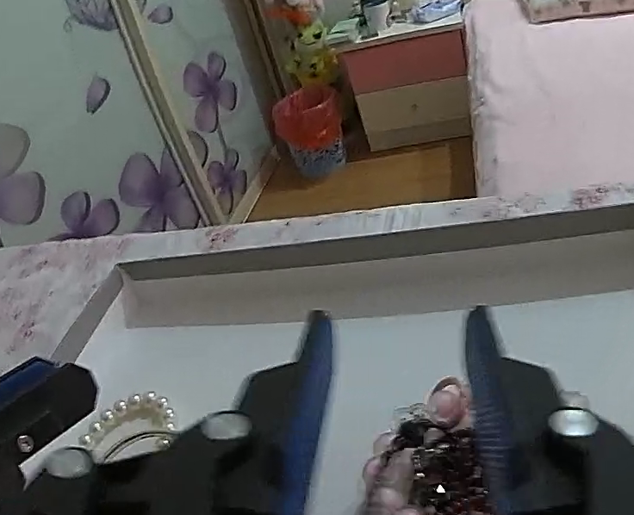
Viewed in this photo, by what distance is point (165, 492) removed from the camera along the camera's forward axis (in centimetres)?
7.0

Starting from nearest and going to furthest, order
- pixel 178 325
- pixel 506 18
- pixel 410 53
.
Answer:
pixel 178 325
pixel 506 18
pixel 410 53

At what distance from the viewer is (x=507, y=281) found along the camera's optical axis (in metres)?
0.251

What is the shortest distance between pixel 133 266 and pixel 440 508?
0.244 metres

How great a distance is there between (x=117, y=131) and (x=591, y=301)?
4.574 feet

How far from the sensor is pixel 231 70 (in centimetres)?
194.2

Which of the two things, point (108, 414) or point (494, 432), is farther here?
point (108, 414)

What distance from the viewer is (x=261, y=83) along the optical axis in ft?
7.136

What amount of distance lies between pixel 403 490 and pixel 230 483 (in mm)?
112

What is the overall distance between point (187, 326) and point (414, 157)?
1718 millimetres

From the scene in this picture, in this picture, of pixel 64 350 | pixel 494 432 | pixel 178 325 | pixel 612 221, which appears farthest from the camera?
pixel 178 325

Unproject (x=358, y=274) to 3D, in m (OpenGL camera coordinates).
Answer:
(0.022, -0.009, -0.280)

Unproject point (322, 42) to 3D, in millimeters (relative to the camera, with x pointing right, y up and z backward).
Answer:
(7, 826, -1943)

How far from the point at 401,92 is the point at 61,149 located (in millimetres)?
1208

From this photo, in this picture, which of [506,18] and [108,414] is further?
[506,18]

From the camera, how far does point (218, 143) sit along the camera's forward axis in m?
1.831

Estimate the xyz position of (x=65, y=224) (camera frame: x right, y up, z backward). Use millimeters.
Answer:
(-613, 63, -1185)

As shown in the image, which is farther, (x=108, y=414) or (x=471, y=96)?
(x=471, y=96)

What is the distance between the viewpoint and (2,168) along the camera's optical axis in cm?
100.8

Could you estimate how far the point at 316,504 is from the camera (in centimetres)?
19.7

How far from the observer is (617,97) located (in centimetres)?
96.1

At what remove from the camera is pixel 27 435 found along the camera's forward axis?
0.135 m

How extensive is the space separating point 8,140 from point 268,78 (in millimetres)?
1406
